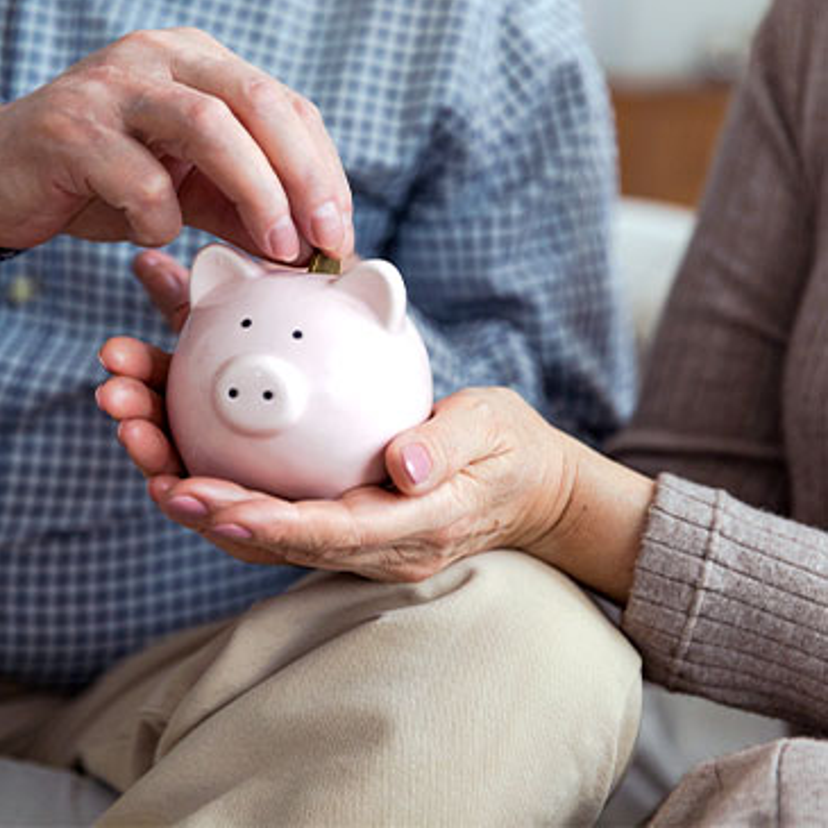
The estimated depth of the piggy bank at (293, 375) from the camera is 28.1 inches.
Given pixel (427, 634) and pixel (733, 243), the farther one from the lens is pixel (733, 243).
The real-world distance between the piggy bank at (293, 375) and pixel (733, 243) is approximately 13.1 inches.
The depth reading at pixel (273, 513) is 27.3 inches.
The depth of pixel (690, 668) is 30.9 inches.
